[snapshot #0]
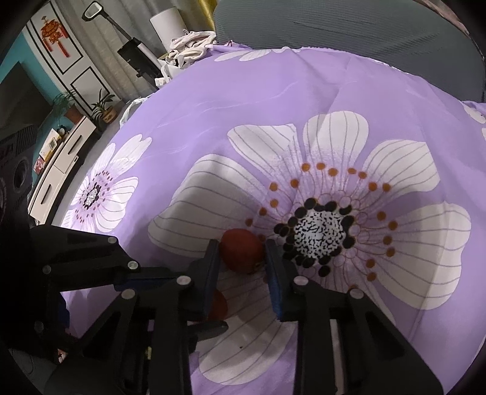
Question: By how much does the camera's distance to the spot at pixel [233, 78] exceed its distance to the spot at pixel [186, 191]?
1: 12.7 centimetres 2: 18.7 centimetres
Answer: 1

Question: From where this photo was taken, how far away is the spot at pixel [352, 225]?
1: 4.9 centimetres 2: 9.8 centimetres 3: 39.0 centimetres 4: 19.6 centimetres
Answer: 2

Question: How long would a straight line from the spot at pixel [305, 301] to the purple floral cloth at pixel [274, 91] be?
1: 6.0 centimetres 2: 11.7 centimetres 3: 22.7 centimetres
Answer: 3

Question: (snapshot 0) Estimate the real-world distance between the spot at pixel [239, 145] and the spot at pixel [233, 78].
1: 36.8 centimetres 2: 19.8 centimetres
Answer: 2

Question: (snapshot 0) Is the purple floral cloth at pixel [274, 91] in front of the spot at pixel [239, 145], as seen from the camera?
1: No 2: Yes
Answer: 1

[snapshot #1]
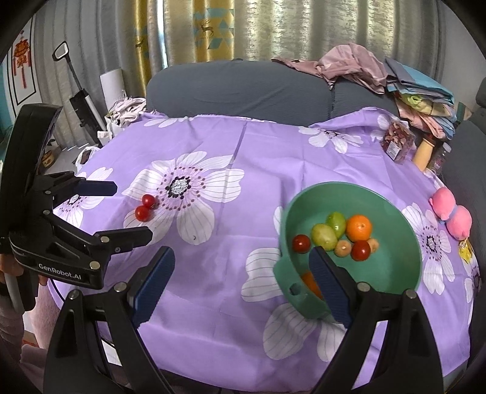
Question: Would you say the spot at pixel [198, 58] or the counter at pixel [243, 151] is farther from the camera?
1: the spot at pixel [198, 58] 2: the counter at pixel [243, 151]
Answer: 1

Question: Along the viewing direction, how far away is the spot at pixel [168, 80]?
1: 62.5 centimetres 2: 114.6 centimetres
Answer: 1

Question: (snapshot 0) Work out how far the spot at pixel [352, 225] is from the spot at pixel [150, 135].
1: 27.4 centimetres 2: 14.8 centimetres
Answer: 1

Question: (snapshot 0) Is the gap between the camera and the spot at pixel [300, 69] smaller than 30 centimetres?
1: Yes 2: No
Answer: 1

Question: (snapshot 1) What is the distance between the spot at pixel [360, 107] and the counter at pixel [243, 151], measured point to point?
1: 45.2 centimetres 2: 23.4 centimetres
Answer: 1

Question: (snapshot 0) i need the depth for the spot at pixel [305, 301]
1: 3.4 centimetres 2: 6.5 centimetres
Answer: 2

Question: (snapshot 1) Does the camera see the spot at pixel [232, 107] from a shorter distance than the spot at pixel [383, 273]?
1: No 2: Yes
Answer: 1

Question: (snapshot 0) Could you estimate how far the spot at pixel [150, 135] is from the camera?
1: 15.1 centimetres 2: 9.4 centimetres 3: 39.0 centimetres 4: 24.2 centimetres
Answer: 4

